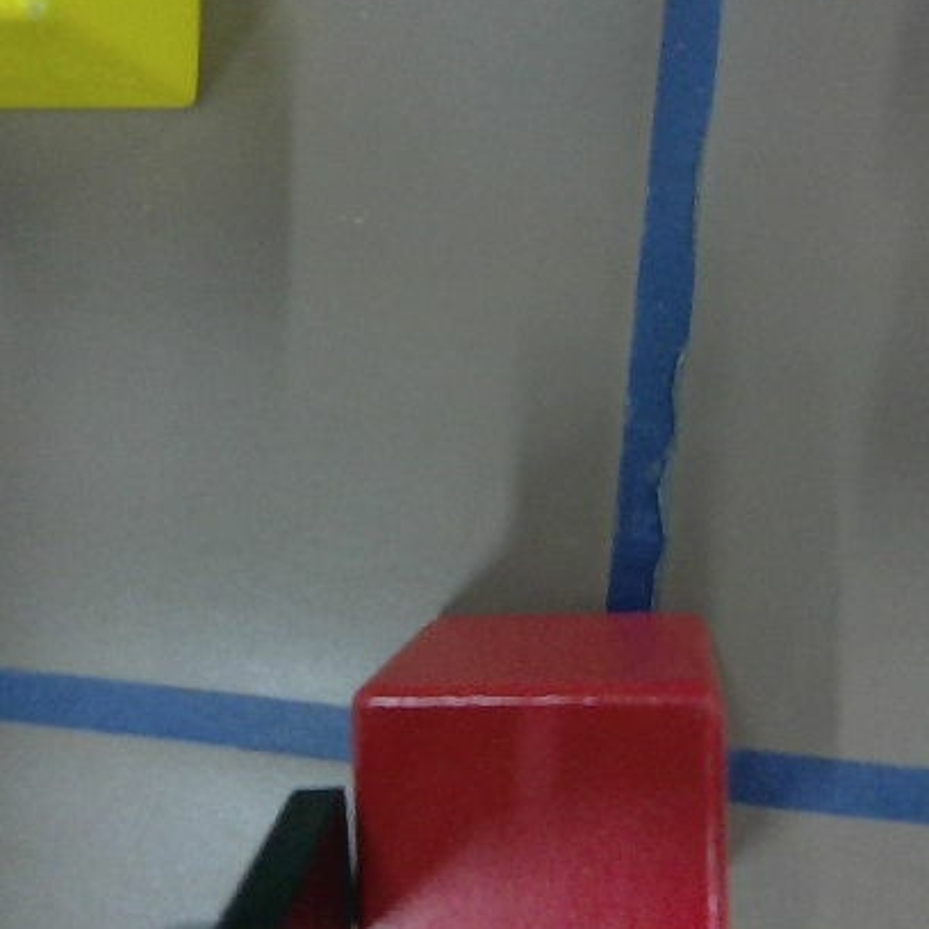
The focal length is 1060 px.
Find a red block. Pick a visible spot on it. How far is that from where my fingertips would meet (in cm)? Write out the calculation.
Where the fingertips would meet: pixel (665, 804), depth ≈ 16.0 cm
Red block: pixel (540, 754), depth ≈ 13.8 cm
Ahead = object depth - fingertip depth = 13.8 - 16.0 = -2.2 cm
Right of the fingertips ≈ -1.8 cm
Down from the fingertips ≈ -1.5 cm
Straight-line distance = √(ahead² + right² + down²) = √((-2.2)² + (-1.8)² + (-1.5)²) = 3.2 cm
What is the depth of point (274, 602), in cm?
19.0
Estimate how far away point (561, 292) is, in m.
0.185
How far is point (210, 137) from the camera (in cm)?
18.9
